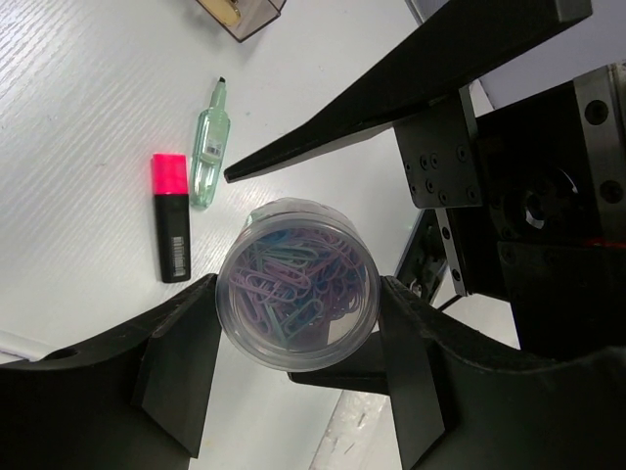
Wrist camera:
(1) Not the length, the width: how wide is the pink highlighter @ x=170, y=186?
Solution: about 2.6 cm
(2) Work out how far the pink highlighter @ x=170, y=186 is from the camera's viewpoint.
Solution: about 30.3 cm
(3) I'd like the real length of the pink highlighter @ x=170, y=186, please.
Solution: about 10.3 cm
